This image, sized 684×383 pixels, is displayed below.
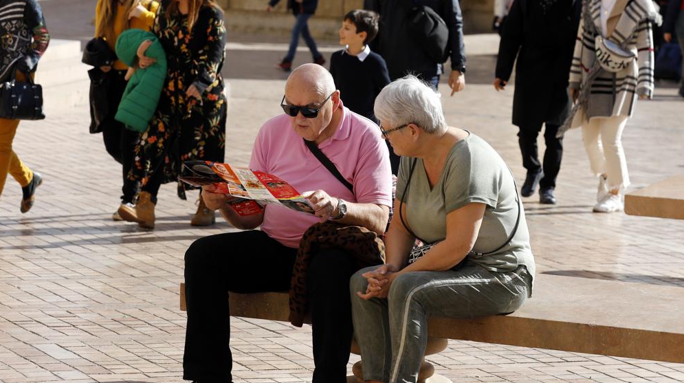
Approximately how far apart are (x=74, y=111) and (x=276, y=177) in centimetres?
1937

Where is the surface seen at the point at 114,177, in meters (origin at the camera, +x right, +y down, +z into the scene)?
(-1.75, -0.11, 21.54)

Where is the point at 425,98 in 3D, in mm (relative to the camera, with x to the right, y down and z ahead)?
(295, -326, 9803)

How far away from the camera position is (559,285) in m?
10.7

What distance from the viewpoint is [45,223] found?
17790 mm

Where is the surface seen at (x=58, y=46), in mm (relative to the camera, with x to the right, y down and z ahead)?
(-3146, -1611, 31031)

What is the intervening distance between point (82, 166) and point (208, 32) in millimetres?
5590

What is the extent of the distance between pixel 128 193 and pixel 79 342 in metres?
5.94

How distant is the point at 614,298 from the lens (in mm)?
10323

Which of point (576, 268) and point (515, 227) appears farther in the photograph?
point (576, 268)

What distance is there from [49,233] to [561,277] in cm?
670

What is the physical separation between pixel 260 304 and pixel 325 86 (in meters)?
0.86

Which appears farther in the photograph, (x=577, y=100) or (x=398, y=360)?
(x=577, y=100)

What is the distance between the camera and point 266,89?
112 feet

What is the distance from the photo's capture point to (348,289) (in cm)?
998

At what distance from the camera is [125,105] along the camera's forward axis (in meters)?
17.1

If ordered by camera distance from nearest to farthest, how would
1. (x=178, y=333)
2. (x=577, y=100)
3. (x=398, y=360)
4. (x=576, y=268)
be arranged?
1. (x=398, y=360)
2. (x=178, y=333)
3. (x=576, y=268)
4. (x=577, y=100)

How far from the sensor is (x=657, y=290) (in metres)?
10.6

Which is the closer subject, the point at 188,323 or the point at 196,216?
the point at 188,323

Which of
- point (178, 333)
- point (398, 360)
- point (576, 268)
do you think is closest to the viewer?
point (398, 360)

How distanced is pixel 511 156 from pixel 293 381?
13640 millimetres

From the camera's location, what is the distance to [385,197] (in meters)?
10.6

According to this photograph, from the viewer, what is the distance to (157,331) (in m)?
12.6
